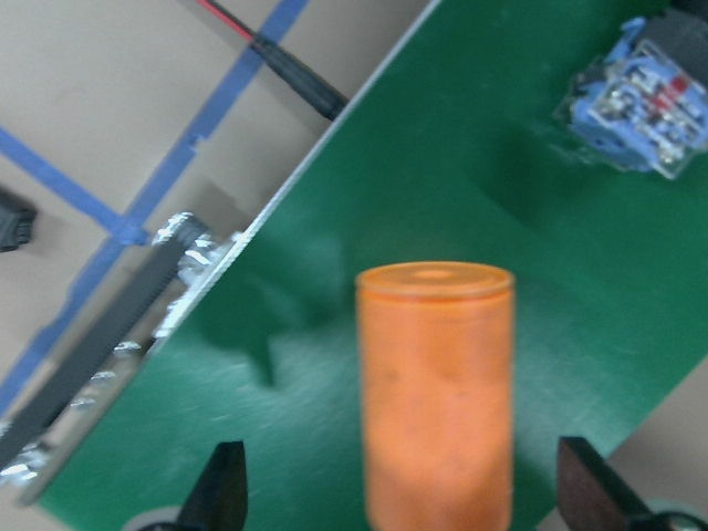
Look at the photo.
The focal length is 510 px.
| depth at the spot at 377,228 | 17cm |
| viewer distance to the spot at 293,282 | 17cm |
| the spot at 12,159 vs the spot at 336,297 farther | the spot at 12,159 |
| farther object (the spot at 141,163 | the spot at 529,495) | the spot at 141,163 |
